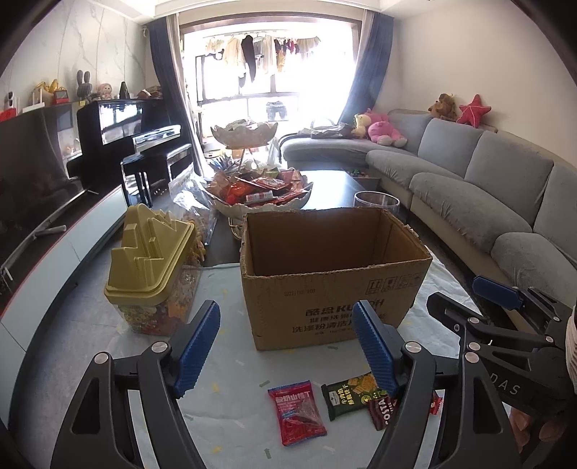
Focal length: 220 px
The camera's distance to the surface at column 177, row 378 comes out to 0.06 m.
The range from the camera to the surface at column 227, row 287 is 0.41 m.
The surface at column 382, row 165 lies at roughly 1.52 m from the camera.
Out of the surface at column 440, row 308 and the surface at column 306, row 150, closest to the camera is the surface at column 440, row 308.
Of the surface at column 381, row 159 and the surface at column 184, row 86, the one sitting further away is the surface at column 184, row 86.
